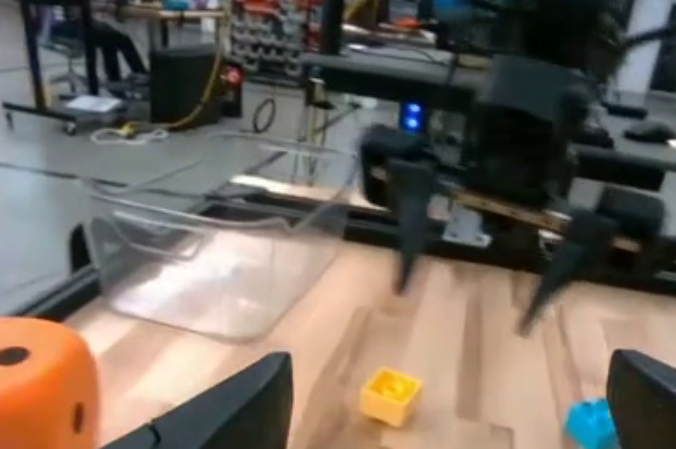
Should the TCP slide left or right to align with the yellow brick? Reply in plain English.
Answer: Left, as far as I can tell.
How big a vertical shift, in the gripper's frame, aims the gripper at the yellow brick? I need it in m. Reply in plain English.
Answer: Approximately 0.151 m down.
